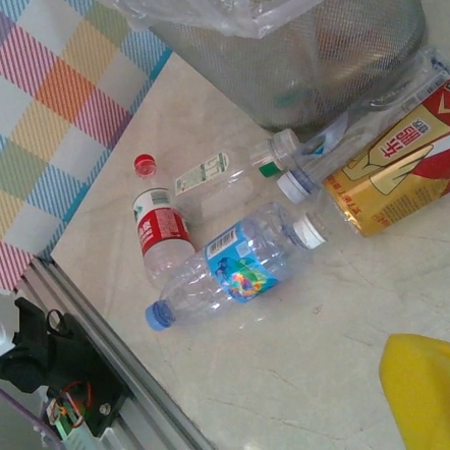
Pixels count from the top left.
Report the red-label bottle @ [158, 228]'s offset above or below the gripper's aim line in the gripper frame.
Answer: 16.3 centimeters down
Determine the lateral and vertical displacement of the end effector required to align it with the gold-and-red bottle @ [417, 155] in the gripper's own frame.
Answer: 18.5 centimeters right, 2.6 centimeters down
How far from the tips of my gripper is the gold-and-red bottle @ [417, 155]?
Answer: 29.1 centimeters
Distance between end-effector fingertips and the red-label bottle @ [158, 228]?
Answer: 39.0 centimeters
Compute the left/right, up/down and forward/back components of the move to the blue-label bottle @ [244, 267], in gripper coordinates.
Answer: 6.3 centimeters right, 14.0 centimeters down, 23.9 centimeters forward
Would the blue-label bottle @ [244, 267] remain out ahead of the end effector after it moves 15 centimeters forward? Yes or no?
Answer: yes
